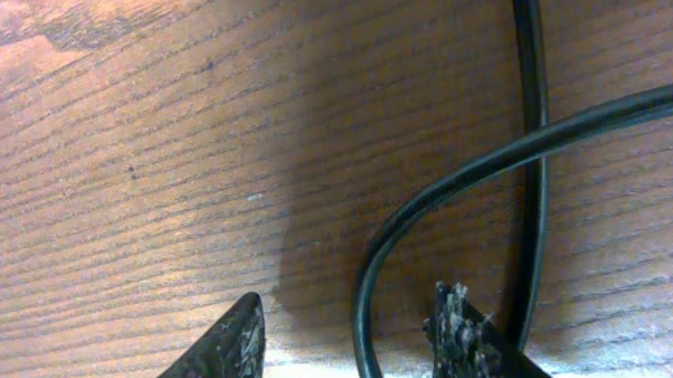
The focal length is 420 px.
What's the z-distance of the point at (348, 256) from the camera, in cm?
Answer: Estimated at 10.4 cm.
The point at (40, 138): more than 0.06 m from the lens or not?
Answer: yes
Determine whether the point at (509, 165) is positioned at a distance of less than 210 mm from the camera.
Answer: yes
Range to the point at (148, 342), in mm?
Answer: Depth: 125 mm.
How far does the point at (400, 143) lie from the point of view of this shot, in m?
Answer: 0.098 m or so.
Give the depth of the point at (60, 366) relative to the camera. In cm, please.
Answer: About 13.6 cm.
